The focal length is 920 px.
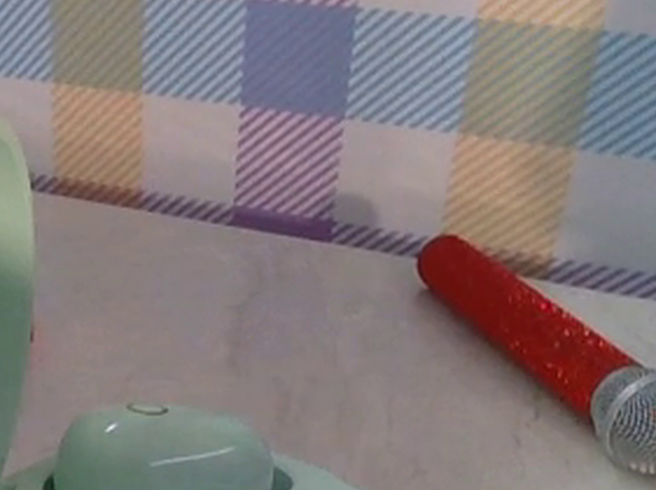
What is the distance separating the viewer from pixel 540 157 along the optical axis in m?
0.740

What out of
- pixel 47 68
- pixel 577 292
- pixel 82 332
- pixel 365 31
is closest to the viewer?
pixel 82 332

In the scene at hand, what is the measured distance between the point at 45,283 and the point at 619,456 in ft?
1.190

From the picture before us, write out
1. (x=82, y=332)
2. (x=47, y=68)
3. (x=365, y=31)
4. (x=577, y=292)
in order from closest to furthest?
(x=82, y=332), (x=577, y=292), (x=365, y=31), (x=47, y=68)

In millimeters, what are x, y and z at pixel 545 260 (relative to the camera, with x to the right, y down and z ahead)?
(168, 13, 767)

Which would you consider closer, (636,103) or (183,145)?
(636,103)

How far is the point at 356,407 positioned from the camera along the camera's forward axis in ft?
1.661

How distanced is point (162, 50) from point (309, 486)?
719 millimetres

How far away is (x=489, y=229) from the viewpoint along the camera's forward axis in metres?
0.768

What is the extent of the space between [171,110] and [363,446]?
412 mm

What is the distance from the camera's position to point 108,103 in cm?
79.7

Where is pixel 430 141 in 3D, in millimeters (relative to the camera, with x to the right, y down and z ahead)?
(78, -81, 752)

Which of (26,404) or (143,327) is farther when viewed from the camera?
(143,327)

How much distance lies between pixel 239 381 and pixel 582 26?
1.226 ft

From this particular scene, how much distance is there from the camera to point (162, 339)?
550 millimetres

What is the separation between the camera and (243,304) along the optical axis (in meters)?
0.605

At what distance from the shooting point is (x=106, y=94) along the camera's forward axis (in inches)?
31.26

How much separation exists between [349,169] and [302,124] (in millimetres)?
53

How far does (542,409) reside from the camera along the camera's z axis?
0.526 metres

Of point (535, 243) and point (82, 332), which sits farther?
point (535, 243)

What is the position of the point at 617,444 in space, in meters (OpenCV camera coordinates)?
(0.139, 0.098, 0.473)

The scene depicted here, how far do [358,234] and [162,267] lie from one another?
0.681 feet

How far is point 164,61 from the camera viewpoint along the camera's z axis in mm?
773
